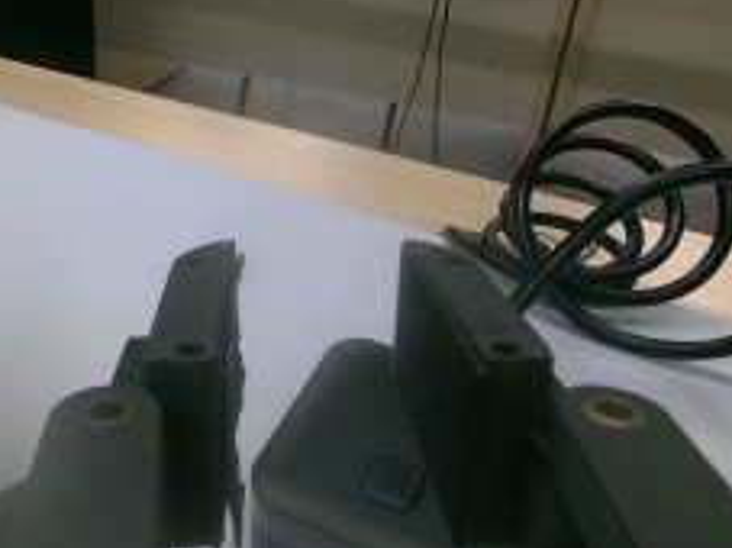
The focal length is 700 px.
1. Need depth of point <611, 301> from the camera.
0.296 metres
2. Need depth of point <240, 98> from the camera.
1.616 metres
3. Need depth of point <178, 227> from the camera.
0.326 metres
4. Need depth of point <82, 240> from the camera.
0.309 metres
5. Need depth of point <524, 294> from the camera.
0.239 metres
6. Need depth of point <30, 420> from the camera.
0.224 metres
